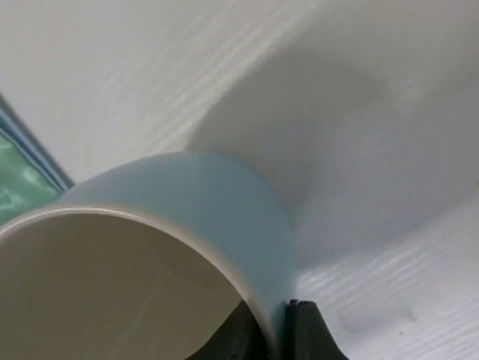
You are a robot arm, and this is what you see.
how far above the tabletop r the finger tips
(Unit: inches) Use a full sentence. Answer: To bring its tips level with the tabletop, the hand must descend 2.9 inches.
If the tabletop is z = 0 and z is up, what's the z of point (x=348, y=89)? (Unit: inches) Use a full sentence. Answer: Measured up from the tabletop, point (x=348, y=89) is at 0.0 inches.
